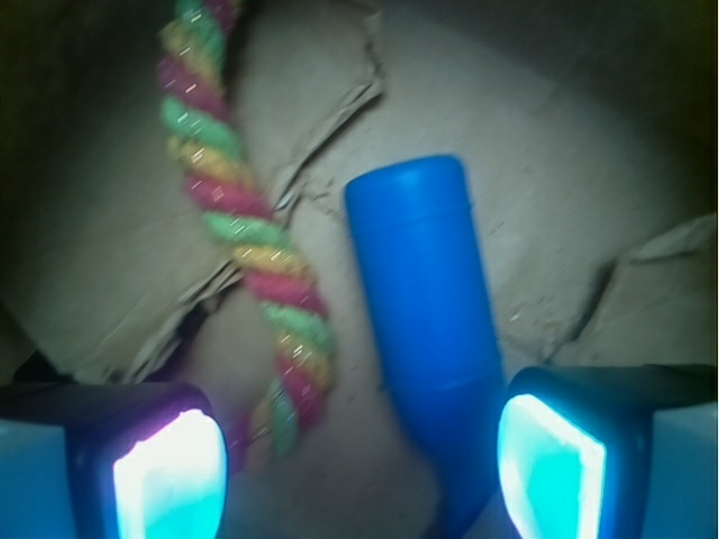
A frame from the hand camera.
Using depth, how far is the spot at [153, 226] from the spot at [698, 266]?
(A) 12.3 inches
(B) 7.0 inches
(B) 7.0 inches
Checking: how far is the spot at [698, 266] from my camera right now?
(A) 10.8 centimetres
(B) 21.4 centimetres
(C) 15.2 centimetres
(A) 10.8 centimetres
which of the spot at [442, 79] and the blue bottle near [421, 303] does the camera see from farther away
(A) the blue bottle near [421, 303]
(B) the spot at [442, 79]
(B) the spot at [442, 79]
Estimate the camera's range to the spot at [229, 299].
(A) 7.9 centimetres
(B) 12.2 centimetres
(B) 12.2 centimetres
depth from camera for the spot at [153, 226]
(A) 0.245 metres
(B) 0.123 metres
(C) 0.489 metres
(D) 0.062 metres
(B) 0.123 metres
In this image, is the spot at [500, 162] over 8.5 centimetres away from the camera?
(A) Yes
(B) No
(A) Yes
